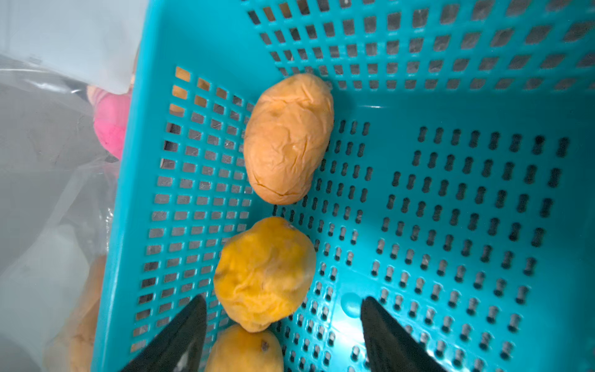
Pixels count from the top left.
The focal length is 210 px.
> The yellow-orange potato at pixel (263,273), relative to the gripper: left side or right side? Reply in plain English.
Left for the yellow-orange potato at pixel (263,273).
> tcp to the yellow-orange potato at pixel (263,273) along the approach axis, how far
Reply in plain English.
Around 3.0 cm forward.
